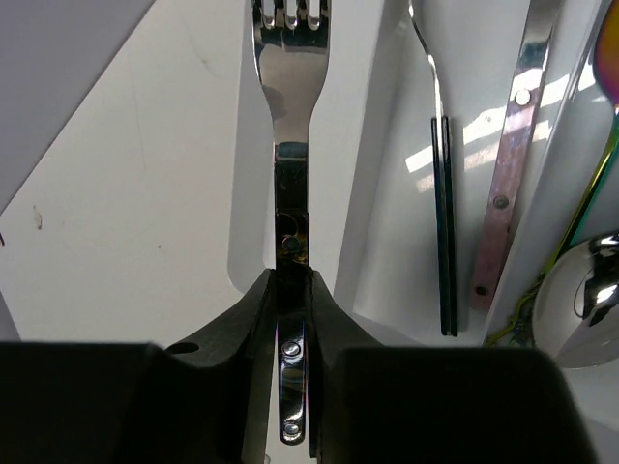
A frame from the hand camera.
The camera is separated from the spot at (376, 198) by 0.22 meters.
Seen from the camera, the spot at (479, 126) lies at a depth of 0.18 meters.
The distance from the spot at (376, 198) to the spot at (101, 85) is 0.29 meters.
The straight-line distance between the spot at (479, 126) and the spot at (367, 139) is 0.06 meters.
